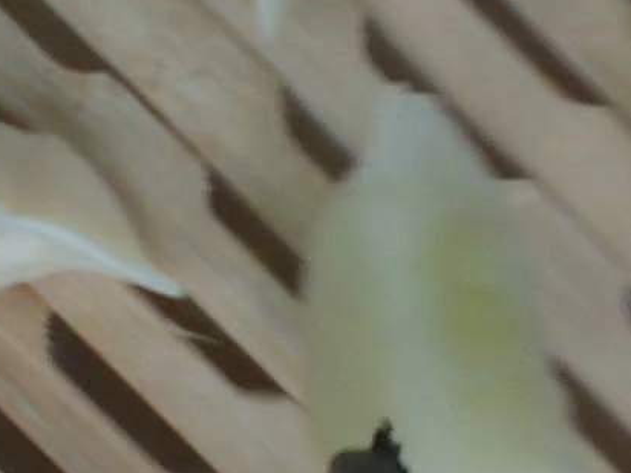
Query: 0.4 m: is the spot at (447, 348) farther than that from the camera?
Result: No
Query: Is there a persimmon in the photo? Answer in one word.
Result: No
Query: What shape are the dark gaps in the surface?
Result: The dark gaps are long, narrow slots.
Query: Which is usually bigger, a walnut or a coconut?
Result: A coconut is usually bigger than a walnut.
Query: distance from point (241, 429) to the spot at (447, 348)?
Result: 0.032 m
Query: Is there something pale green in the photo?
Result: Yes, there is.
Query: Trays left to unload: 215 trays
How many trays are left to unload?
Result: There are 215 trays left to unload.
